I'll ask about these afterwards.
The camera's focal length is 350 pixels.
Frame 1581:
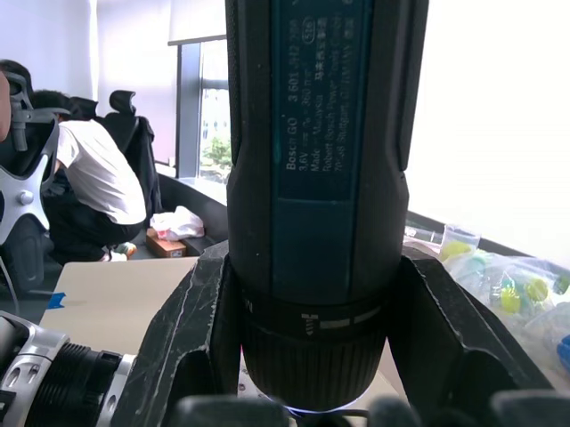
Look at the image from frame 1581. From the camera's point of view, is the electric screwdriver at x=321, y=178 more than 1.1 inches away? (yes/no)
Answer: Yes.
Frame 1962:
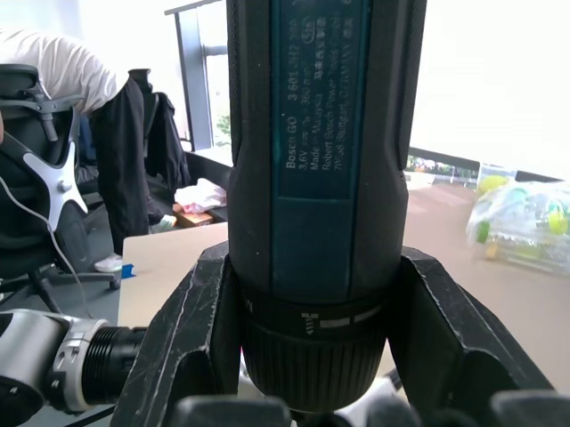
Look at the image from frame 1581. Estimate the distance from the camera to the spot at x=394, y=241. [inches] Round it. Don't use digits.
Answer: Three inches.
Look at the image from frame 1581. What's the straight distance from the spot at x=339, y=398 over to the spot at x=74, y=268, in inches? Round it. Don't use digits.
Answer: Twenty-four inches.
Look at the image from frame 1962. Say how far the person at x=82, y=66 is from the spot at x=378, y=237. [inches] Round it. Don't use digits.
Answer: Fifty-seven inches.
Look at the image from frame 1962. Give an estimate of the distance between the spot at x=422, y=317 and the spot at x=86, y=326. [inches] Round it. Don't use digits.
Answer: Eleven inches.
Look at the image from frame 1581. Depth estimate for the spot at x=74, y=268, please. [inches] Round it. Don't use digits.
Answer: Twenty-three inches.
